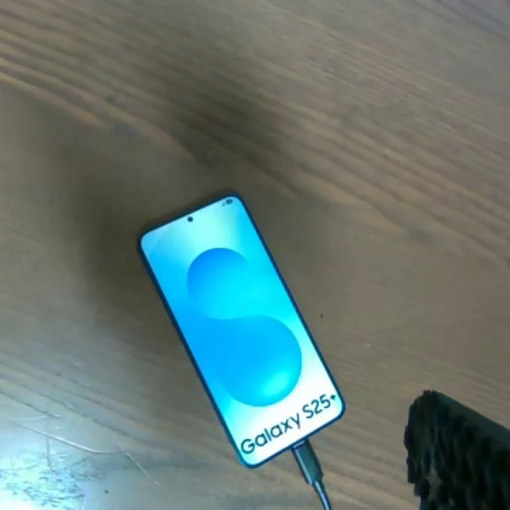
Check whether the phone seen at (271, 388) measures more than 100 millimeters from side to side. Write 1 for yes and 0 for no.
0
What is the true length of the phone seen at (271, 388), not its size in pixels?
156 millimeters.
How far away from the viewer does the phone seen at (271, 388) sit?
281 millimeters.
